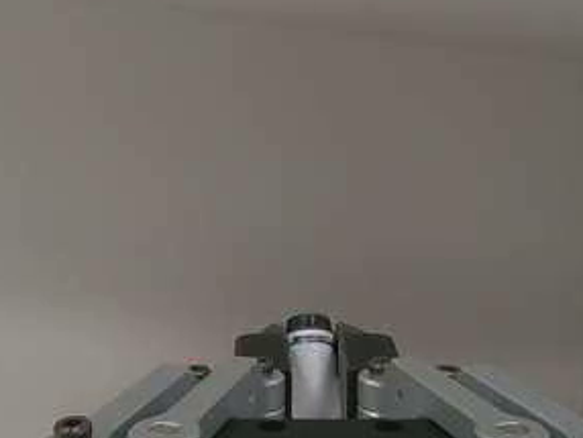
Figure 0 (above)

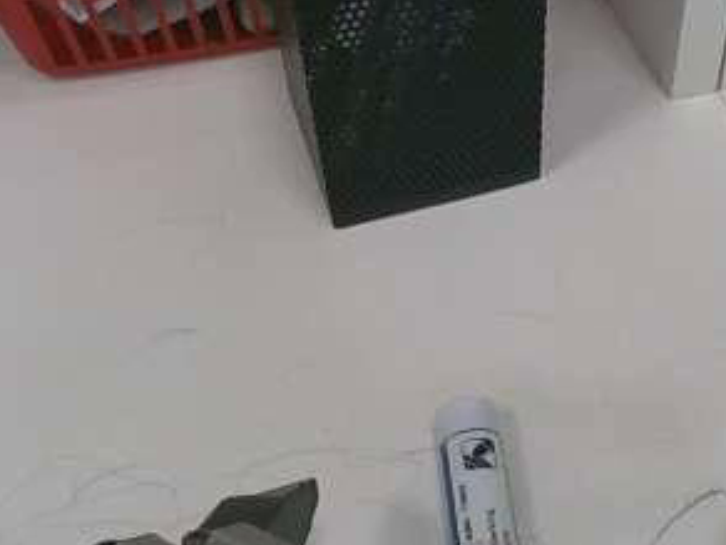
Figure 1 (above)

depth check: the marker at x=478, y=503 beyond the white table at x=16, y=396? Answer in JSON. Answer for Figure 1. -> {"answer": false}
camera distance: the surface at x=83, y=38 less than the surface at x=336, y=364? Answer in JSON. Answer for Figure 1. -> {"answer": false}
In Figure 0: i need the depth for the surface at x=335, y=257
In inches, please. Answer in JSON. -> {"answer_in": 19.1}
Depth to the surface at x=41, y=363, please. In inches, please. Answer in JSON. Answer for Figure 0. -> {"answer_in": 19.1}
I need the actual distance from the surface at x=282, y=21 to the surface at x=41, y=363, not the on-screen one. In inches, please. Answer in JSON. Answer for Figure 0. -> {"answer_in": 9.9}
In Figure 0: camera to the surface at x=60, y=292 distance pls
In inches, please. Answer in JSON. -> {"answer_in": 18.8}
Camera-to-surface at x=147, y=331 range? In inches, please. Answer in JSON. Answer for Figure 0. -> {"answer_in": 19.1}
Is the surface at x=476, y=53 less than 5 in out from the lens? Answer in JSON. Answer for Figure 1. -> {"answer": false}
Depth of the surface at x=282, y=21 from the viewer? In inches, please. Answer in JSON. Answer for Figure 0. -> {"answer_in": 17.4}
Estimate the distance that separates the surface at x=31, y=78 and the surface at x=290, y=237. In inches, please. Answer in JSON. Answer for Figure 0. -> {"answer_in": 7.0}
